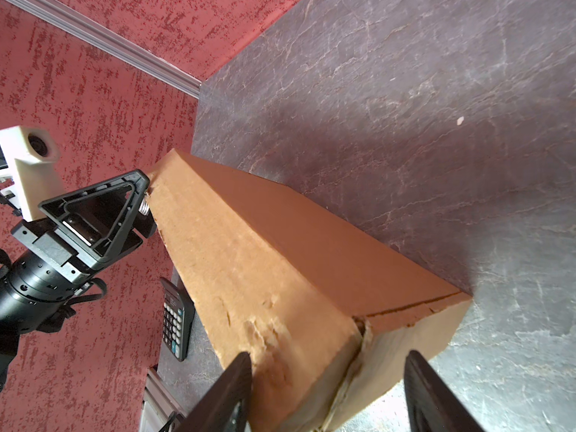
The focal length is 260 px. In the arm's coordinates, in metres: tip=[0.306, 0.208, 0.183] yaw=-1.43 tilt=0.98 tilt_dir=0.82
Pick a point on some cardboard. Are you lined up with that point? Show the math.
Cardboard: pixel (305, 295)
Where the gripper would land, going straight down: (322, 365)
Error right in the image ≈ -0.008 m
Error up in the image ≈ 0.023 m
Image right, in the arm's axes = (cos(yaw), sin(yaw)) = (cos(-1.43), sin(-1.43)) = (0.140, -0.990)
Image up, in the arm's axes = (-sin(yaw), cos(yaw)) = (0.990, 0.140)
Move = error right × image right + error up × image up = -0.008 × (0.140, -0.990) + 0.023 × (0.990, 0.140) = (0.022, 0.011) m
New position = tip + move = (0.306, 0.208) + (0.022, 0.011) = (0.328, 0.219) m
Distance to move = √(0.022² + 0.011²) = 0.025 m
Lined up (within 0.02 m)? 0.025 ≥ 0.02, so no
